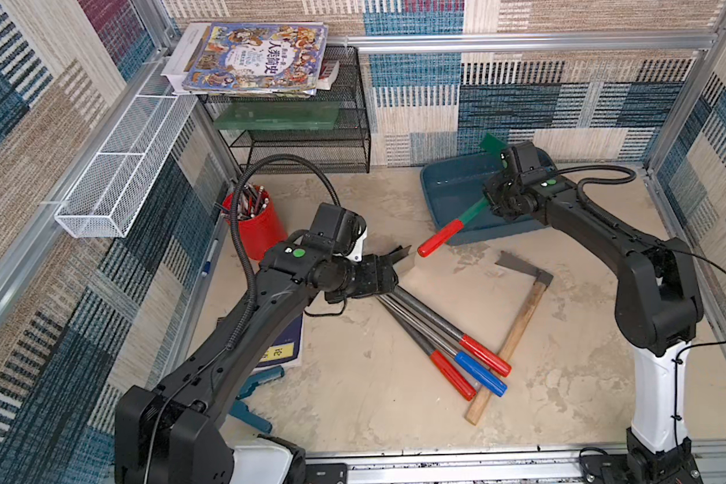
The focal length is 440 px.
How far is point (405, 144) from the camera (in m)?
1.212
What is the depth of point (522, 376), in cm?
87.1
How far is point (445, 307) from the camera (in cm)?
96.7
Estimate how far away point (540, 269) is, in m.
0.996
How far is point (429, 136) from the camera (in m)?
1.195
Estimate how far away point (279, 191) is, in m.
1.185
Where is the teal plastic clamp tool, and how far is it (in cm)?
(242, 411), 81.9 cm
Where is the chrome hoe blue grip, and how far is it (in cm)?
(480, 373), 82.1 cm
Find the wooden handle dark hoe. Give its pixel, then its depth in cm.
(543, 279), 98.2 cm
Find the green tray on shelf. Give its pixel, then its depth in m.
(236, 115), 1.010 m
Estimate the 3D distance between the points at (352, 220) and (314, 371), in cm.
39.2
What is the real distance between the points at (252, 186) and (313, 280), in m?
0.492
